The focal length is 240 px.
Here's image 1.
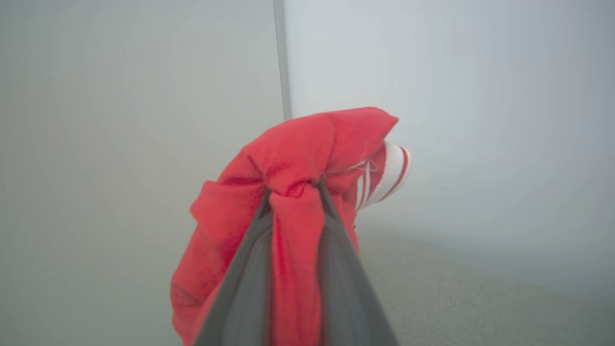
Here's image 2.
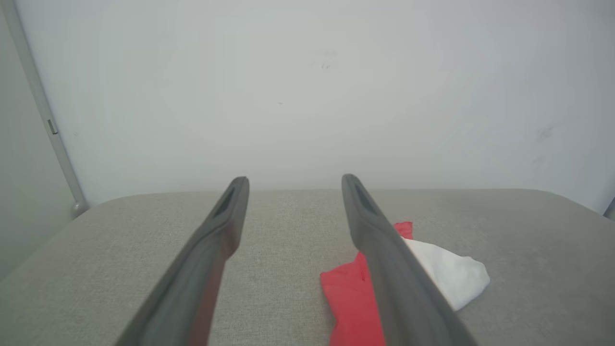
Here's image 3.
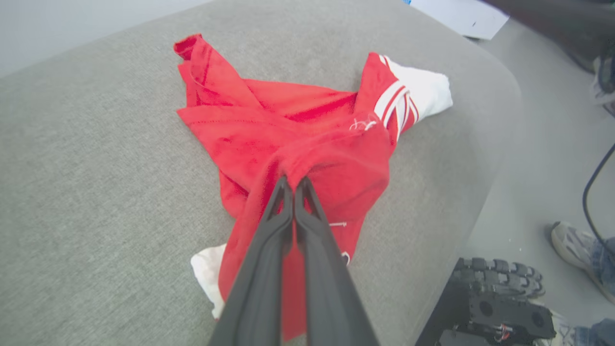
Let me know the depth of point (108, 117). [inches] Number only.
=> 8.7
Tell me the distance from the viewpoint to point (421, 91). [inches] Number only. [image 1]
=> 16.2
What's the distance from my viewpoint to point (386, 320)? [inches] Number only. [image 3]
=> 7.1
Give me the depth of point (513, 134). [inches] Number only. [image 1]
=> 14.6
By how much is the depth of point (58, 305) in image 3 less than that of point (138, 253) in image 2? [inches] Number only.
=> 6.9
